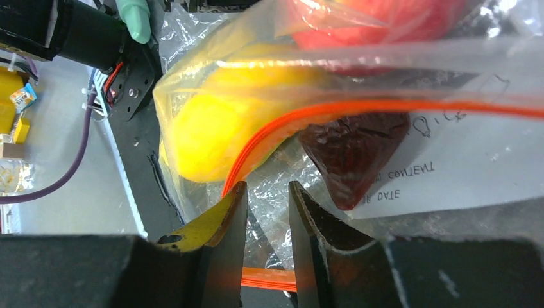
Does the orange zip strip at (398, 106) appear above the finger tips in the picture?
yes
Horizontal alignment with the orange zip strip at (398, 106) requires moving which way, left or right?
right
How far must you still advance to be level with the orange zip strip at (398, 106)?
approx. 0.028 meters
